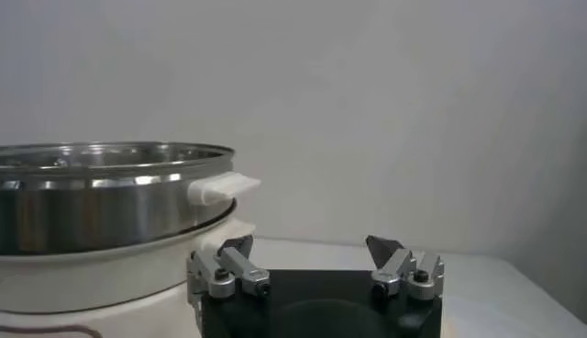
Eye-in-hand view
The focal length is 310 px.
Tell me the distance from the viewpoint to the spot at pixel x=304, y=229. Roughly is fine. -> Relative to the camera, the spot at pixel x=304, y=229 sits at a depth of 27 inches.
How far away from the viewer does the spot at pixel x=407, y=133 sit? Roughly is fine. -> The z-distance from the camera to the spot at pixel x=407, y=133 is 24 inches.
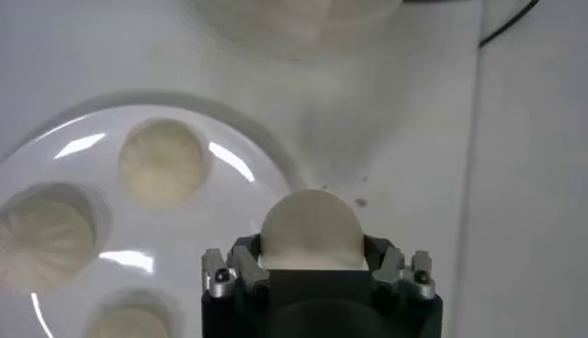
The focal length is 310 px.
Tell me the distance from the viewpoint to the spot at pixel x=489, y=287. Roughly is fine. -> Relative to the camera, the spot at pixel x=489, y=287 sits at a depth of 14 inches.
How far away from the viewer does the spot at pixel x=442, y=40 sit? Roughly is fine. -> The z-distance from the camera to the spot at pixel x=442, y=40 is 16 inches.
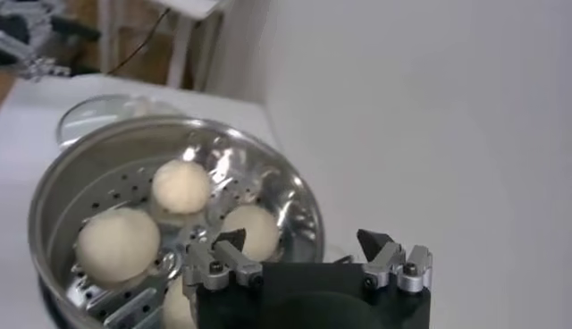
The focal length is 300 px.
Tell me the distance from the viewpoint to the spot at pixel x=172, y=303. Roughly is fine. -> Relative to the camera, the spot at pixel x=172, y=303 sits at a depth of 12 inches.
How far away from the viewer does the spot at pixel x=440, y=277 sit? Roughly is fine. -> The z-distance from the camera to the spot at pixel x=440, y=277 is 15 inches.
